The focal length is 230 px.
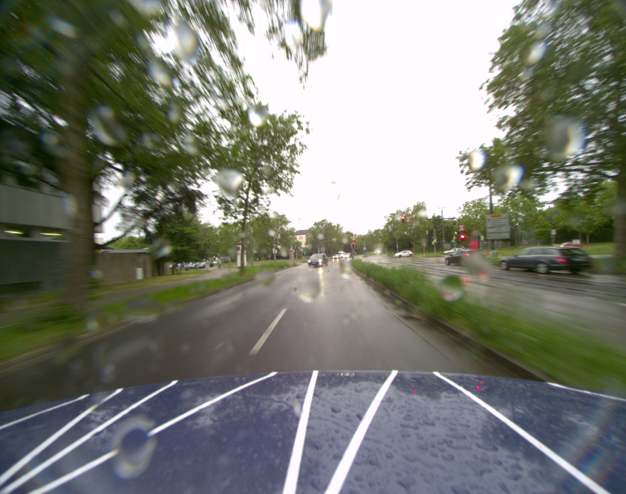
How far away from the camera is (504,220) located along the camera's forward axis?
23.5m

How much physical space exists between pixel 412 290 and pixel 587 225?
58.4 metres

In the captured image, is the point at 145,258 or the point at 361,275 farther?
the point at 145,258

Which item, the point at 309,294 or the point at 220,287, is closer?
the point at 309,294

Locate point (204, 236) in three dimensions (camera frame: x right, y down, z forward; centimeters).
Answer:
(-1611, -151, 3505)

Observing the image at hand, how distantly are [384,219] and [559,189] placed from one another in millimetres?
61571

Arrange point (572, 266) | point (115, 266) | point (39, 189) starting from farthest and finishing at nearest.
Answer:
1. point (115, 266)
2. point (39, 189)
3. point (572, 266)

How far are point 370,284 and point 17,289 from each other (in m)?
18.3

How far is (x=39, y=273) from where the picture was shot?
43.4ft

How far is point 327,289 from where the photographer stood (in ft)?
37.5

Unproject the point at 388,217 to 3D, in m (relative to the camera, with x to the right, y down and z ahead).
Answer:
(24.66, -9.53, 76.43)

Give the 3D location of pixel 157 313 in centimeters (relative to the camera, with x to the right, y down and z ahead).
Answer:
(-465, 198, 701)

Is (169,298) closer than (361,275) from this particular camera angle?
Yes

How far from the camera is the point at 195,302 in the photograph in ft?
28.6

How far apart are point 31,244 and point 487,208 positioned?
235 ft

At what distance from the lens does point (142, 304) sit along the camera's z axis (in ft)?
27.0

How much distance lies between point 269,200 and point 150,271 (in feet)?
53.2

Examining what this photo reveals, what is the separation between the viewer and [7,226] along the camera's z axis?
476 inches

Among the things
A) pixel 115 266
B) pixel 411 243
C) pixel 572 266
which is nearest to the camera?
pixel 572 266

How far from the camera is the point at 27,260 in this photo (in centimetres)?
1280

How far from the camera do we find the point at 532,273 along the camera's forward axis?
43.2 feet

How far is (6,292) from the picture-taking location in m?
11.9

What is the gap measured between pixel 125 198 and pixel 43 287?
267 inches
